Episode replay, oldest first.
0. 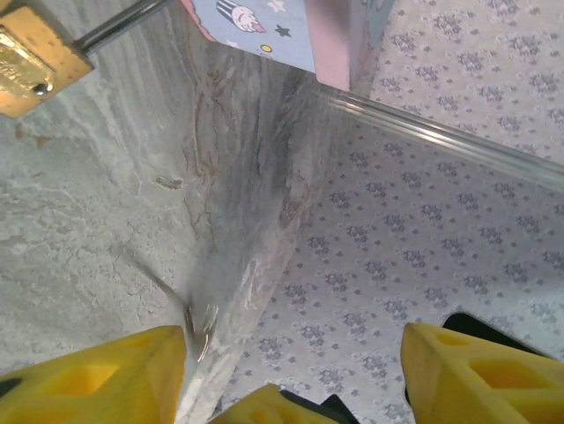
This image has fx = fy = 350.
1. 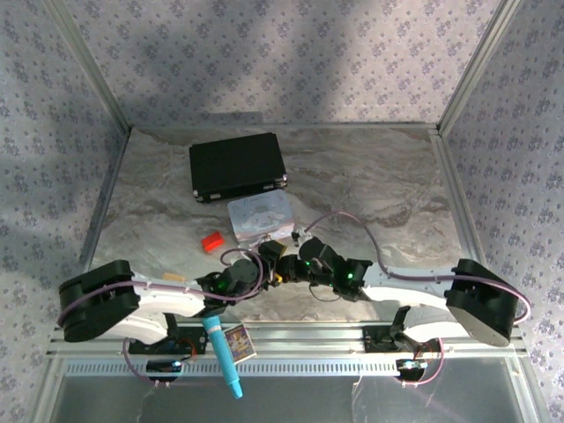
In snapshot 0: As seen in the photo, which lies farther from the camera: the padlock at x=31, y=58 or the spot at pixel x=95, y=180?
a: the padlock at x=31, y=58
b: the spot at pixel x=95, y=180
b: the spot at pixel x=95, y=180
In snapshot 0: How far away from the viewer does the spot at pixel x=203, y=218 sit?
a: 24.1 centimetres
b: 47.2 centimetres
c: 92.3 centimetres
a: 24.1 centimetres
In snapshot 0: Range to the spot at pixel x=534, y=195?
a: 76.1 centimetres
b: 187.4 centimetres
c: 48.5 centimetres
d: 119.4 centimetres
a: 76.1 centimetres
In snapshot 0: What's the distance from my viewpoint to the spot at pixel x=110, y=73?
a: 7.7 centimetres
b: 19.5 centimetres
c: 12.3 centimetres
c: 12.3 centimetres
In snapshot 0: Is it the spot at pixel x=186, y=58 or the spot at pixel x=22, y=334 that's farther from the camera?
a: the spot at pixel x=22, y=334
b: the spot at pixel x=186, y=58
b: the spot at pixel x=186, y=58
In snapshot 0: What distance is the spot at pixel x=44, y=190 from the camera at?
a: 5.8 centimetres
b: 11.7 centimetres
b: 11.7 centimetres
